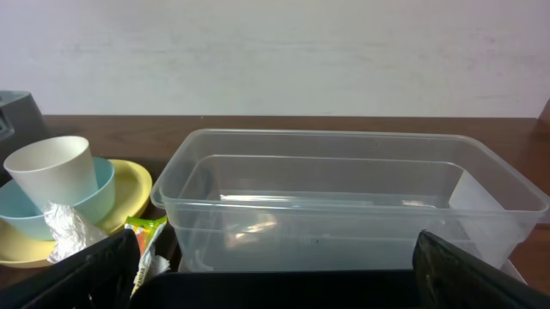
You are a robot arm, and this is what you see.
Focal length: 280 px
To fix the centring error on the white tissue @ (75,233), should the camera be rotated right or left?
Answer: Left.
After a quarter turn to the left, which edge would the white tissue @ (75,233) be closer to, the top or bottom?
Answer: Bottom.
